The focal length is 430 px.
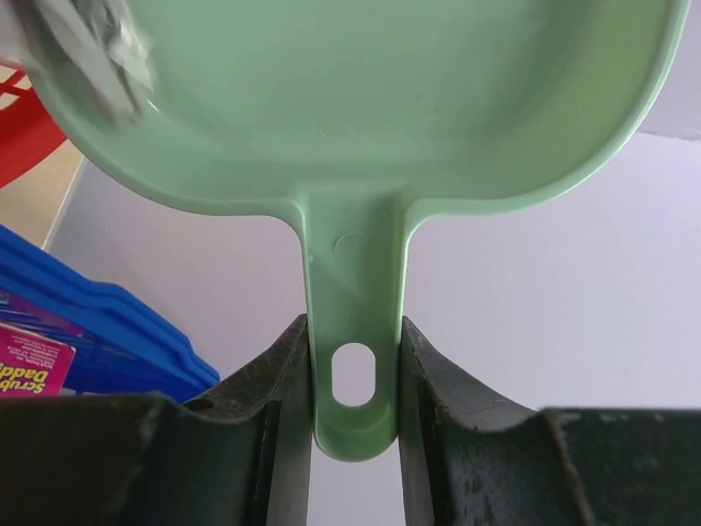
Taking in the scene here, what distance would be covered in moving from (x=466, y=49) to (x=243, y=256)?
37.2 cm

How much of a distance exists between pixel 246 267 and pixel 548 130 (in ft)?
1.229

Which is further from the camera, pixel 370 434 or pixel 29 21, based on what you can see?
pixel 370 434

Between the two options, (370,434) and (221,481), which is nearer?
(221,481)

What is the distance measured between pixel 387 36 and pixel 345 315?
0.074 meters

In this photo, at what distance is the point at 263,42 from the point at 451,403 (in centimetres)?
9.9

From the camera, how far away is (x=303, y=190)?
10.7cm

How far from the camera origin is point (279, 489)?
2.92 inches

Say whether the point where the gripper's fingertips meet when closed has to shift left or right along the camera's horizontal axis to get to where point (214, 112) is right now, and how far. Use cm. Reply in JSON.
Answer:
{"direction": "left", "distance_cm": 3.9}

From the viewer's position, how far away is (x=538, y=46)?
0.373 feet

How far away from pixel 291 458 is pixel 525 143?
0.327 feet

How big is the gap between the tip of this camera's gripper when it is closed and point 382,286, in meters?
0.037

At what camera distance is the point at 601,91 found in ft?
0.341

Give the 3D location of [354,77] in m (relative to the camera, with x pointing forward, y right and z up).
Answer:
(0.116, -0.001, 0.052)

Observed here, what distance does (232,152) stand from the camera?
121 mm

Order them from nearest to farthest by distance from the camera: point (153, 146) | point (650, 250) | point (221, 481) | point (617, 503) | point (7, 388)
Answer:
point (617, 503)
point (221, 481)
point (153, 146)
point (7, 388)
point (650, 250)

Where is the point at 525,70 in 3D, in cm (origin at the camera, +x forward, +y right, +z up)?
(11.7, 4.5, 5.4)

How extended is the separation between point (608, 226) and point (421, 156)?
0.401m

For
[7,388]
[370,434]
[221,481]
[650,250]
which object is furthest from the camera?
[650,250]

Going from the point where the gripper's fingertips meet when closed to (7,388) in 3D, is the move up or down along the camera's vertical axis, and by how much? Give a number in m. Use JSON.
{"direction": "down", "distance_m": 0.046}

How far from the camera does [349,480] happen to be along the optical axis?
15.40 inches

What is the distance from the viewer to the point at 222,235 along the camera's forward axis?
45.9cm

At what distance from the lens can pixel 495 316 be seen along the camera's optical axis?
0.423 m

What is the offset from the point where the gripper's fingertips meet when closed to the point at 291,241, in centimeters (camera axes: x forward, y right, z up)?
(30.5, -6.9, 4.7)

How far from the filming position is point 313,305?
0.379 ft

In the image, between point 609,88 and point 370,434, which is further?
point 370,434

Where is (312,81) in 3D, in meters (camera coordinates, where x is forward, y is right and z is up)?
(0.116, -0.013, 0.051)
